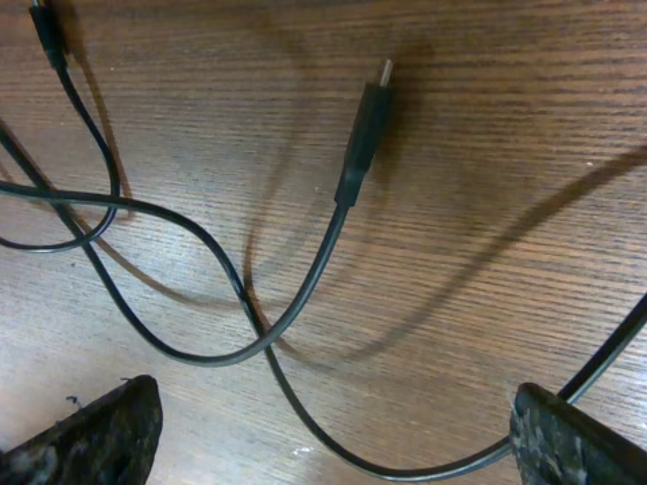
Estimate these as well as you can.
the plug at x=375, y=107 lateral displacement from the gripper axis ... 9 millimeters to the right
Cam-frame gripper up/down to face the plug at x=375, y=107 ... up
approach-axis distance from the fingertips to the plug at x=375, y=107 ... 50 millimeters
